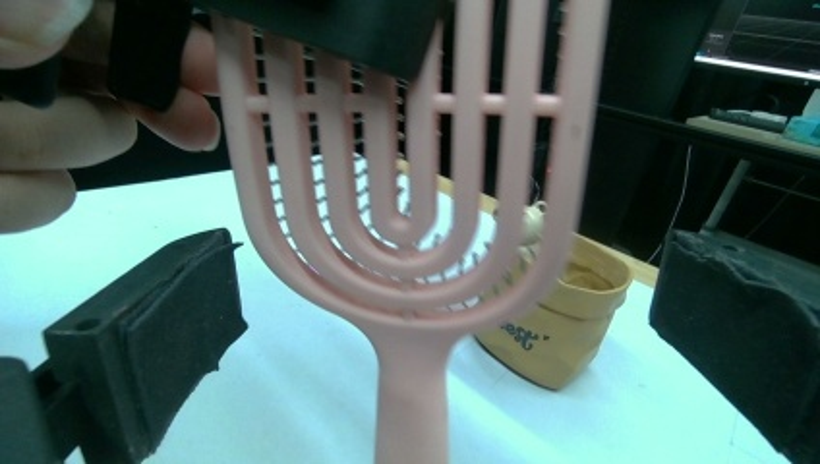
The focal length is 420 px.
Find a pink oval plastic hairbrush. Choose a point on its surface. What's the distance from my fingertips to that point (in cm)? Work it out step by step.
Where the fingertips would meet: at (442, 256), depth ≈ 11.2 cm
Pink oval plastic hairbrush: at (366, 273), depth ≈ 9.1 cm
Forward = object depth − fingertip depth = 9.1 − 11.2 = -2.1 cm
Right of the fingertips ≈ -1.8 cm
Down from the fingertips ≈ 0.3 cm
Distance = √(forward² + right² + down²) = √((-2.1)² + (-1.8)² + 0.3²) = 2.8 cm
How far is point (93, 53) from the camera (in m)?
0.118
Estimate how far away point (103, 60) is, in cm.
12.2
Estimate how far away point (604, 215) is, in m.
1.608
